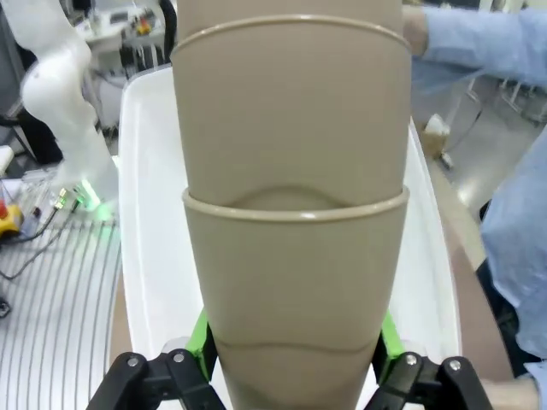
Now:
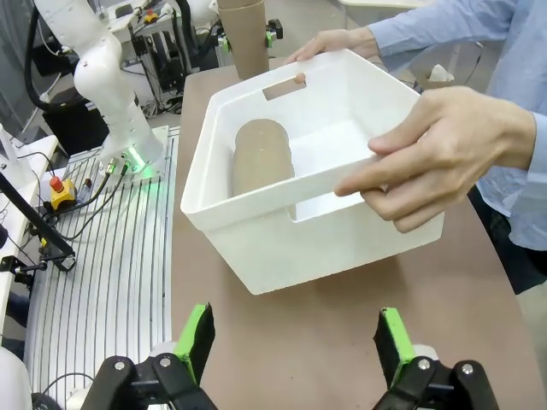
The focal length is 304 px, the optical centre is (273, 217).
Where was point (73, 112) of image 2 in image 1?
hidden
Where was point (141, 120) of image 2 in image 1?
[100, 149]
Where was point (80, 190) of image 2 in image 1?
[26, 219]
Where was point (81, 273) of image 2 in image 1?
[16, 323]
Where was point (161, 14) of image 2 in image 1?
[155, 26]
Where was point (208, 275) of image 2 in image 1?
hidden
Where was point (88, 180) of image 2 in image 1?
[36, 209]
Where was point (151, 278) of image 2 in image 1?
[91, 350]
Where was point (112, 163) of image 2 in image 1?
[61, 196]
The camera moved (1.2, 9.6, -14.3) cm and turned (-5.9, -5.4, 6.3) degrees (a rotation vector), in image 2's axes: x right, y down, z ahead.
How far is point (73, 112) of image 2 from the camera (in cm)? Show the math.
Match in image 1: hidden, so can't triangulate
Depth: about 181.9 cm
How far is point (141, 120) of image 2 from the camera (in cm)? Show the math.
Match in image 1: (100, 149)
Lens distortion: too large to triangulate
Depth: about 79.0 cm
